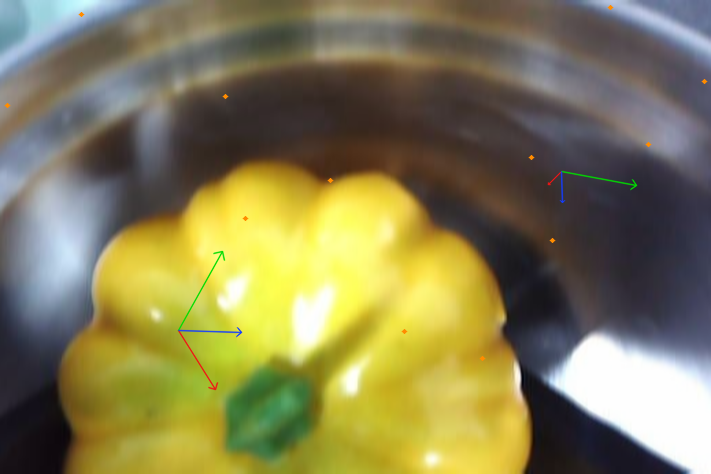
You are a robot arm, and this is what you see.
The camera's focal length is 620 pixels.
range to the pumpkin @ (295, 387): 8 cm
